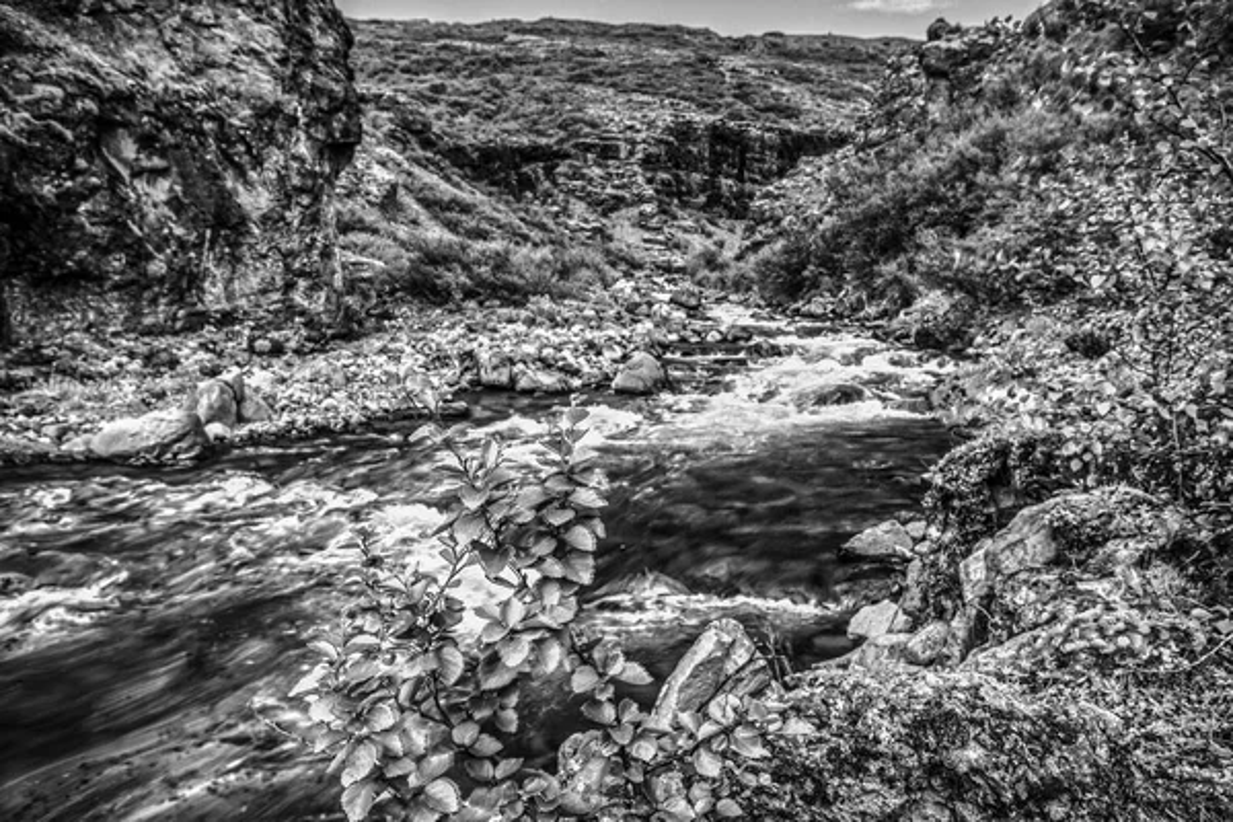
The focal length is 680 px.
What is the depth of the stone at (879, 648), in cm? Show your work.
Edges: (849, 653), (904, 649)
Real span ≈ 30.6 cm
Span in the image = √((904 - 849)² + (653 - 649)²) = 55 px
Depth = focal length · real span / span in the image = 680 · 30.6 / 55 = 378.3 cm
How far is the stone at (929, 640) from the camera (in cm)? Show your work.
Edges: (927, 624), (927, 666)
Real span ≈ 21.8 cm
Span in the image = 666 - 624 = 42 px
Depth = focal length · real span / span in the image = 680 · 21.8 / 42 = 353.0 cm
